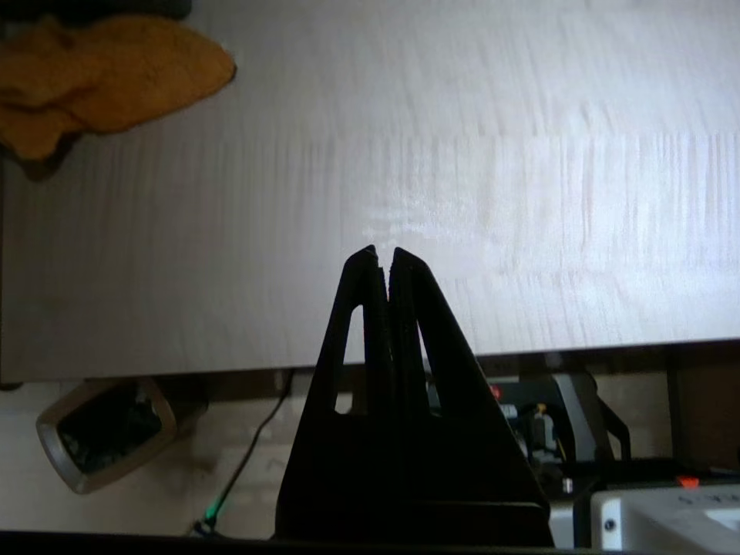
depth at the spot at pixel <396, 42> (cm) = 46
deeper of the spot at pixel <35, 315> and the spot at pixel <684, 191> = spot at pixel <684, 191>
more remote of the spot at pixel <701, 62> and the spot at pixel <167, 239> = spot at pixel <701, 62>
